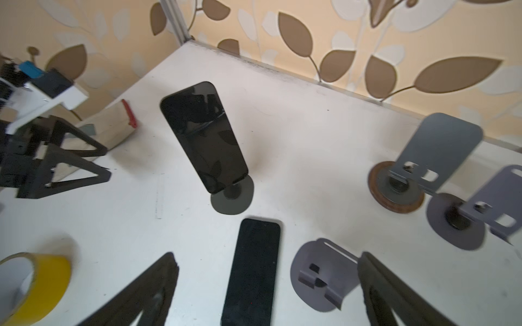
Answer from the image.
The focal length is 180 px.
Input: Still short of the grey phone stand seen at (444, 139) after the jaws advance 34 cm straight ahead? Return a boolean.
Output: false
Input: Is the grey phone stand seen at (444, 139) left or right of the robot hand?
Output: Right, as far as I can tell.
